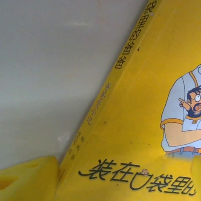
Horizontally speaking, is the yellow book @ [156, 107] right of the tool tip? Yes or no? yes
